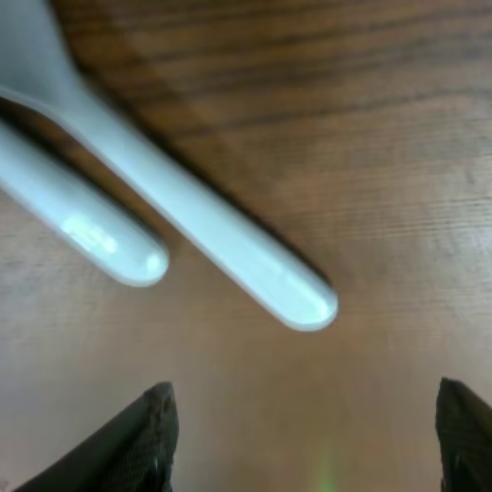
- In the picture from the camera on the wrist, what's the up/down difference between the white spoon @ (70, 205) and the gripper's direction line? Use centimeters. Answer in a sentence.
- Shift 2.4 centimeters up to line up.
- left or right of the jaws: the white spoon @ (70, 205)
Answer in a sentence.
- I'd say left.
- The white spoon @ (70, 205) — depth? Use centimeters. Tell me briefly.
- Depth: 14.0 centimeters.
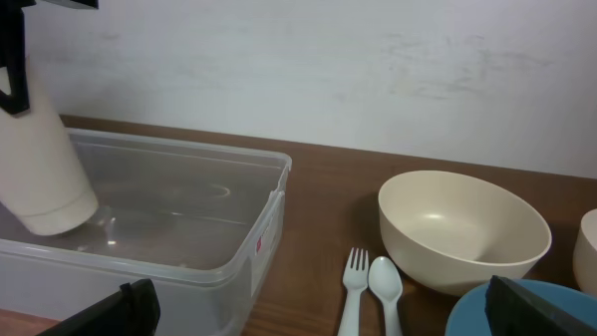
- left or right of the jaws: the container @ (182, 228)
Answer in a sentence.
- I'd say left.
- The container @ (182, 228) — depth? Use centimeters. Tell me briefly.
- Depth: 39.0 centimeters.
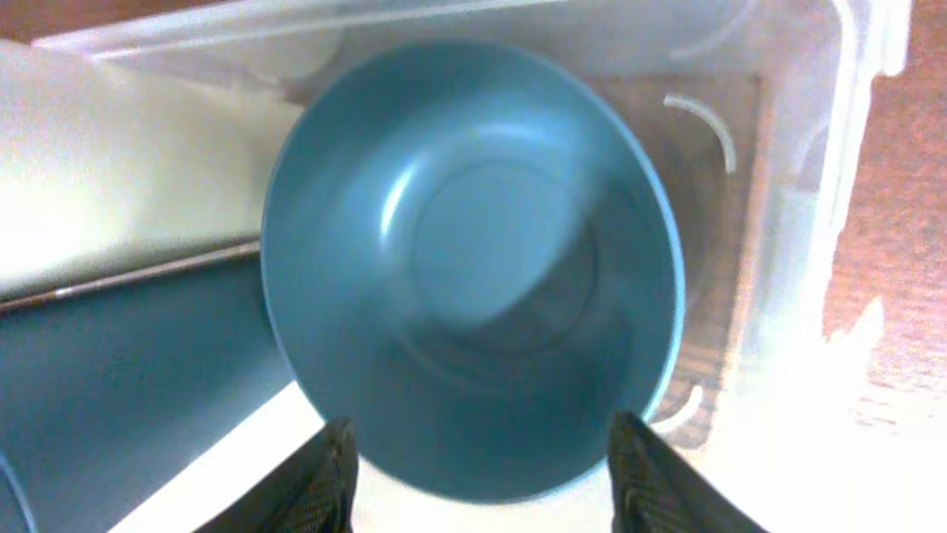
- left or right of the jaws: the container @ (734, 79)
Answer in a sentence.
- I'd say right.
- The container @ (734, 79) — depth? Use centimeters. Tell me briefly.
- Depth: 18.0 centimeters.
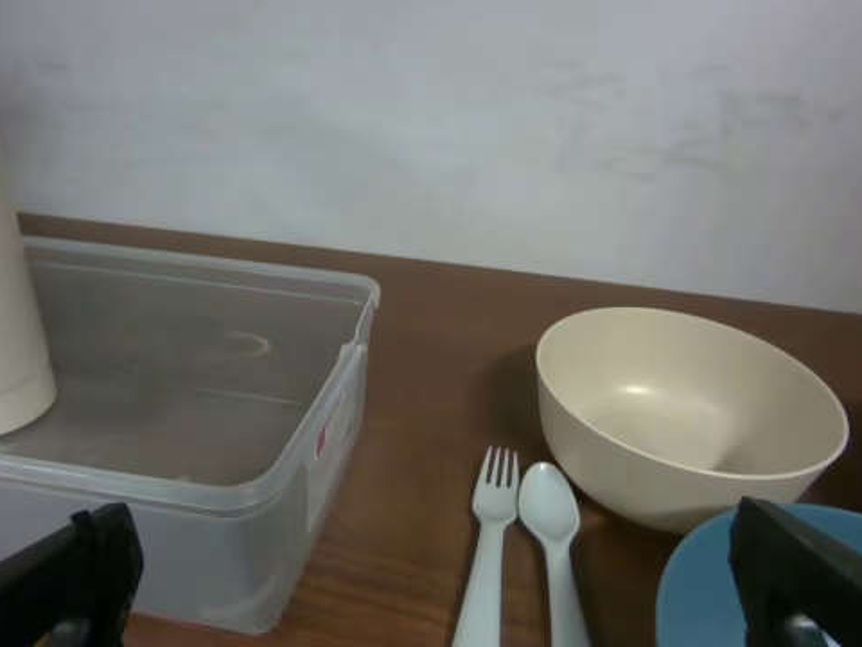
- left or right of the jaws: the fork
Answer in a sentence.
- I'd say right.
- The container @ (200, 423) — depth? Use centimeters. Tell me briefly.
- Depth: 38.1 centimeters.
